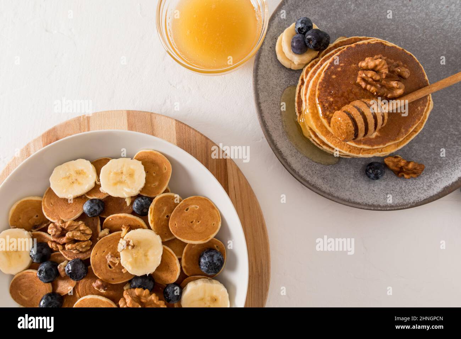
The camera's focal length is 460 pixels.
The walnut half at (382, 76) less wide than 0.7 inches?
No.
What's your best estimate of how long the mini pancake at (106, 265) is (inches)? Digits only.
1.3
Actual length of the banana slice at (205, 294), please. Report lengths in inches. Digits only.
1.3
